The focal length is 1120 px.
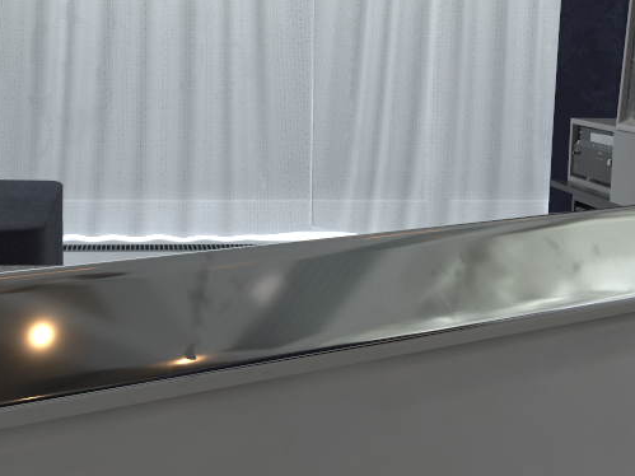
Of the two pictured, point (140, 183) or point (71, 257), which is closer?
point (71, 257)

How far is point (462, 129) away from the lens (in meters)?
4.15

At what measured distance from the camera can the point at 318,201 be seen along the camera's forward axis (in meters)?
4.10

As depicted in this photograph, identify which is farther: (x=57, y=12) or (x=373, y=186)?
(x=373, y=186)

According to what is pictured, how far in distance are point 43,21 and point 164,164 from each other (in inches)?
26.0

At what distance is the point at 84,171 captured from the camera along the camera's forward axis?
3.95m

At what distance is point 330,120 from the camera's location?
406cm

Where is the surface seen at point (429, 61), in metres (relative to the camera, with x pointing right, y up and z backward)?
(0.40, 0.64, -4.06)

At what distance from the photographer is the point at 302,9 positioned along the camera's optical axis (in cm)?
395

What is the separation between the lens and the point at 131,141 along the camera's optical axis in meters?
3.94

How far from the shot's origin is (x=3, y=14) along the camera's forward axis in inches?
149

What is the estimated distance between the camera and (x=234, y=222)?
13.3ft

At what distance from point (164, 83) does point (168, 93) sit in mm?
39

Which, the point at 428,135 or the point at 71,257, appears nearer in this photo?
the point at 71,257

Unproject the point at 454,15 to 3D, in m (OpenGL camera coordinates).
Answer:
(0.49, 0.80, -4.04)

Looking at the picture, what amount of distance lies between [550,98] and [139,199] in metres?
1.55

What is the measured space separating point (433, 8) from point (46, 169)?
1.50 metres

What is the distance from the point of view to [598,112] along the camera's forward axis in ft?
13.7

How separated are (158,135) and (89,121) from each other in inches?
9.8

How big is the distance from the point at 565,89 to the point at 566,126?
136 millimetres

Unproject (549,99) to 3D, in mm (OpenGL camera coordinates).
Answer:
(852, 511, -4196)
